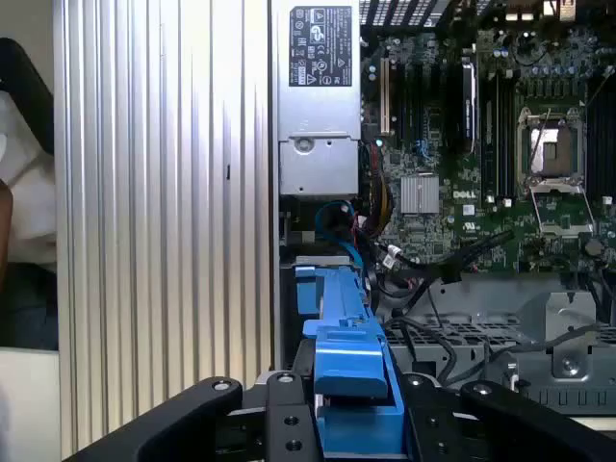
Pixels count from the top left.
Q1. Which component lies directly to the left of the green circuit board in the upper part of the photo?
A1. A silver metal box with a dark printed label lies directly to the left of the green circuit board.

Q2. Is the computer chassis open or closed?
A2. The computer chassis is open, with its internal components exposed.

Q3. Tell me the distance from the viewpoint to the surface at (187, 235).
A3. 47.4 cm

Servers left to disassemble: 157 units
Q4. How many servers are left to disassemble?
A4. 157 units

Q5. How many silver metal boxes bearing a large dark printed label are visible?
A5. There is one silver metal box bearing a large dark printed label.

